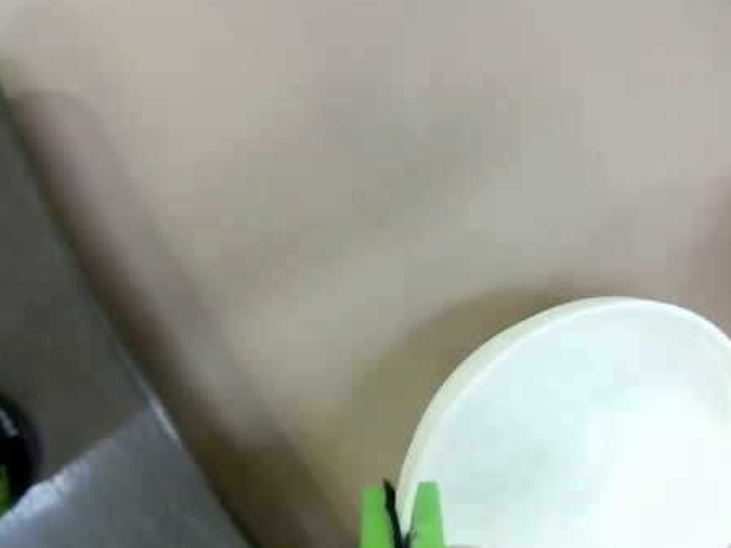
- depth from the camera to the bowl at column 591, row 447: 15.1cm
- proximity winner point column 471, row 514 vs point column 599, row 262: Point column 471, row 514
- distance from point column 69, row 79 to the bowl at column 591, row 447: 20.9cm
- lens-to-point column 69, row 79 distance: 18.7cm
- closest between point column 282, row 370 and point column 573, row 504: Point column 573, row 504
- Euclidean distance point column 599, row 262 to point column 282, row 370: 11.1cm
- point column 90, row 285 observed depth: 19.3cm
